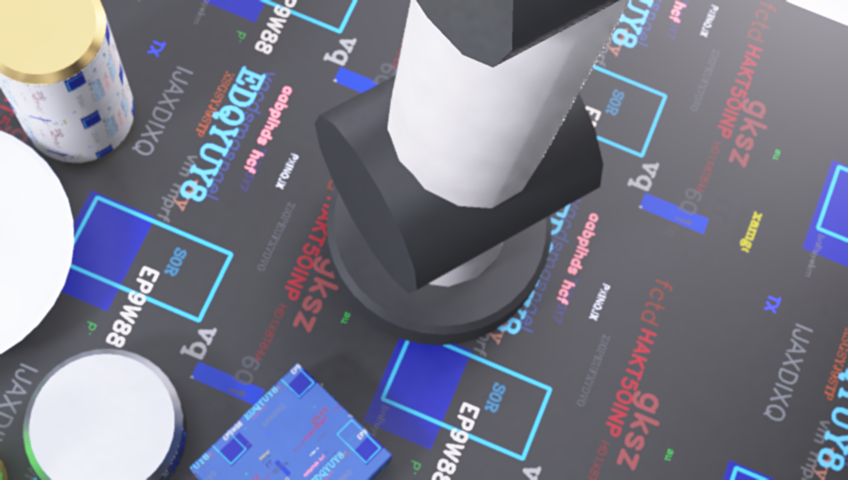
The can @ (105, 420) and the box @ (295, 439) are 0.103 m apart.
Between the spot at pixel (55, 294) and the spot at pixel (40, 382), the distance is 0.050 m.
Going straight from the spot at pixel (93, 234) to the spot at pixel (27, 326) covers 0.077 m.
